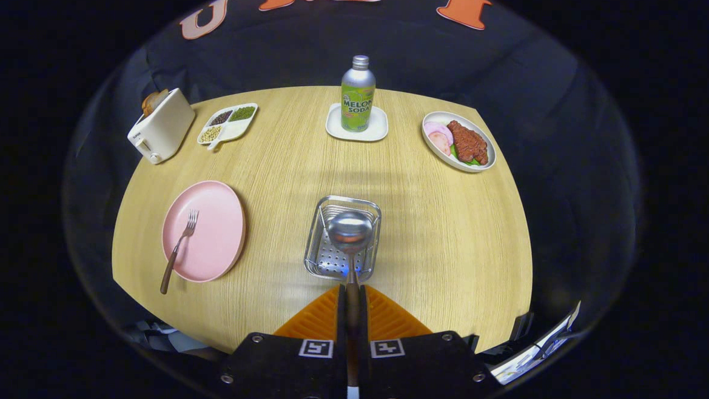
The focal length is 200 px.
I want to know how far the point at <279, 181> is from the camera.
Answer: 13.5 inches
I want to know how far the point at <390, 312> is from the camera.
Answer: 3.7 inches
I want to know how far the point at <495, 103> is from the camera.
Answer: 19.0 inches
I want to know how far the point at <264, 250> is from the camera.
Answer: 11.1 inches
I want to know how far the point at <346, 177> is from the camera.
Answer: 13.7 inches
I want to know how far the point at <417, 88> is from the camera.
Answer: 21.0 inches
